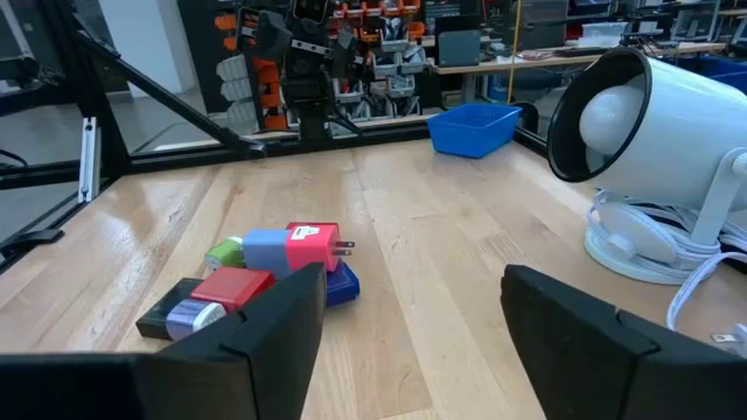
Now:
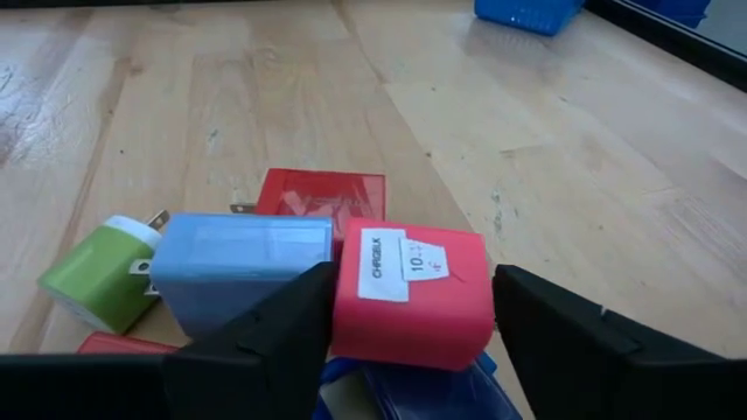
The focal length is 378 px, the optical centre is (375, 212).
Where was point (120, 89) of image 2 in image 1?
[232, 200]
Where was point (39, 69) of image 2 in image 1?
[197, 193]
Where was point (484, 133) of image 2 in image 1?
[407, 210]
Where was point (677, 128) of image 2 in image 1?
[524, 203]
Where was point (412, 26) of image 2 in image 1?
[393, 160]
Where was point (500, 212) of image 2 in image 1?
[397, 242]
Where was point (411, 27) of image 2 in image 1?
[392, 160]
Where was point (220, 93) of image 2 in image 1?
[278, 199]
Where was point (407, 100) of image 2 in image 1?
[373, 198]
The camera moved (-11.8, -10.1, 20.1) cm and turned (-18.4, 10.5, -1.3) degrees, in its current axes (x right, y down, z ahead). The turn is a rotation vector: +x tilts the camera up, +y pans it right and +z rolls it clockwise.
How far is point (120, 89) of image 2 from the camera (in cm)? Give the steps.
Same point in image 1: (232, 200)
Lens distortion: small
Corrected for the turn = (232, 200) rotated by (18.4, -10.5, 1.3) degrees = (133, 60)
Disparity in y = 60 − 89 = -29 px
Pixels from centre = 60 − 212 = -152 px
Depth = (focal length × move down − pixels from centre × move ahead) / disparity = (378 × (-10.1) − (-152) × 20.1) / (-29) = (-3817.8 − (-3055.2)) / (-29) = -762.6 / (-29) = 26.3 cm
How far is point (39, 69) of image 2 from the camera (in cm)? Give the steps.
Same point in image 1: (197, 193)
Lens distortion: small
Corrected for the turn = (197, 193) rotated by (18.4, -10.5, 1.3) degrees = (86, 48)
Disparity in x = 86 − 39 = 47 px
Pixels from centre = 86 − 375 = -289 px
Depth = (focal length × move right − pixels from centre × move ahead) / disparity = (378 × (-11.8) − (-289) × 20.1) / 47 = (-4460.4 − (-5808.9)) / 47 = 1348.5 / 47 = 28.7 cm
